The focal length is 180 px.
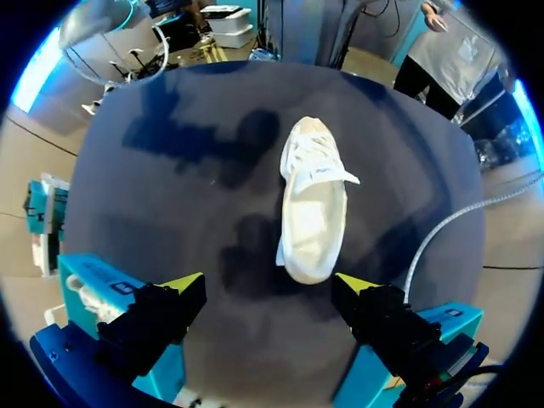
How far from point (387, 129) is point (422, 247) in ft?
0.99

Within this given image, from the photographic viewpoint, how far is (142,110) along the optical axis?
1.273 ft

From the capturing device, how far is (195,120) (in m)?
0.37

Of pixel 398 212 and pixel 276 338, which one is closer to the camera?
pixel 276 338

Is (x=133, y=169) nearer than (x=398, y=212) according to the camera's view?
No

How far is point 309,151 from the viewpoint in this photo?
0.24 meters

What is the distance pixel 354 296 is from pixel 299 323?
28.5 cm

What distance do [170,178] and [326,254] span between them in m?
0.34

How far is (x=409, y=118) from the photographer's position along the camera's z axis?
0.35 meters

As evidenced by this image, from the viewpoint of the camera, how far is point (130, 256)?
32.7cm

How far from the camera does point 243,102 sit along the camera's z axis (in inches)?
14.53

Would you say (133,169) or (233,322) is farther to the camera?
(133,169)

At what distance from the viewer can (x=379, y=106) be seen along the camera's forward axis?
1.183ft

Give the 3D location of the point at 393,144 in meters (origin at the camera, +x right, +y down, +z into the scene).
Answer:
(0.298, -0.154, 0.343)

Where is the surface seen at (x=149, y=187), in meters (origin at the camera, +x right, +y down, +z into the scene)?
(-0.281, -0.049, 0.348)

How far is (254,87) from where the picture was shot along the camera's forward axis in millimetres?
375

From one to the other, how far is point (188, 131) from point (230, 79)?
18.7 cm
